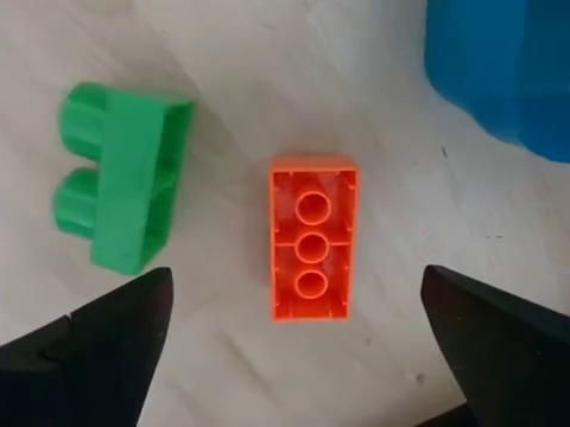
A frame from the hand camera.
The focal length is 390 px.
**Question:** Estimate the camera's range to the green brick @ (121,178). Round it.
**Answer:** approximately 0.13m

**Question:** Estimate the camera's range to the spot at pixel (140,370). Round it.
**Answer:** approximately 0.08m

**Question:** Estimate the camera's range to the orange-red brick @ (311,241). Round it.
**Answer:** approximately 0.15m

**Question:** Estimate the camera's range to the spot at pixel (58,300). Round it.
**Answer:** approximately 0.18m

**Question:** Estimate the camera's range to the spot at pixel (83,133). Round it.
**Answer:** approximately 0.13m

